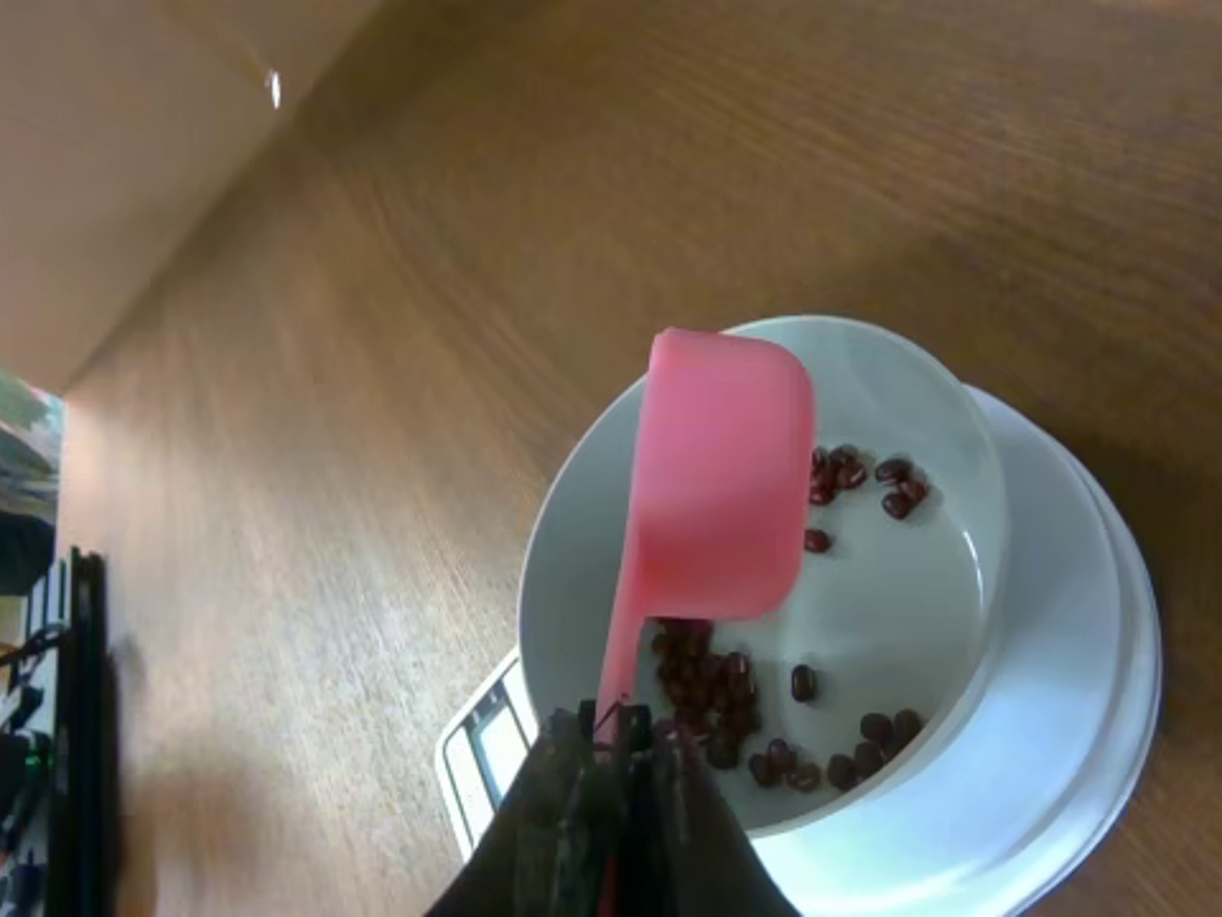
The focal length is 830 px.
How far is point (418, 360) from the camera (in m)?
0.471
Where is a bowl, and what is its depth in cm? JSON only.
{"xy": [879, 620], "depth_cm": 20.1}
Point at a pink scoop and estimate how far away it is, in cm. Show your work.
Location: (737, 569)
Endpoints: (627, 530), (801, 556)
Apparent size = sqrt((801 - 627)^2 + (556 - 530)^2) = 176 px
True size: about 2.6 cm
Depth = focal length * true size / apparent size = 830 * 2.6 / 176 = 12.3 cm
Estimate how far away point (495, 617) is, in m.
0.341
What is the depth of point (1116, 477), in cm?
22.5
